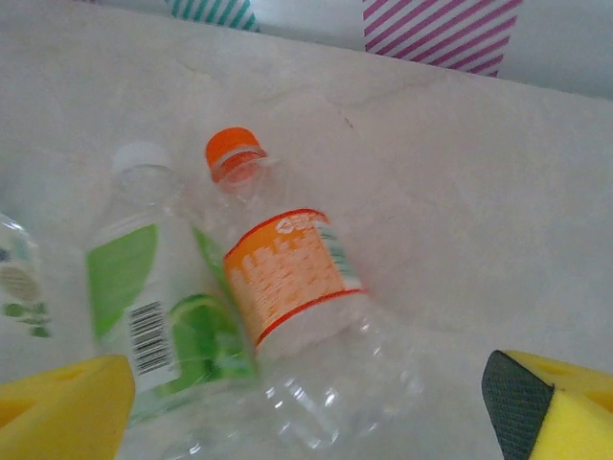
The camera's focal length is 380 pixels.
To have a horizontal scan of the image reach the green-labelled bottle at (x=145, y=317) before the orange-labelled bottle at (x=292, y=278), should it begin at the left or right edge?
left
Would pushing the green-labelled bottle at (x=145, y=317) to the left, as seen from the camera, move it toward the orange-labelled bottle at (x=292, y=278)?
no
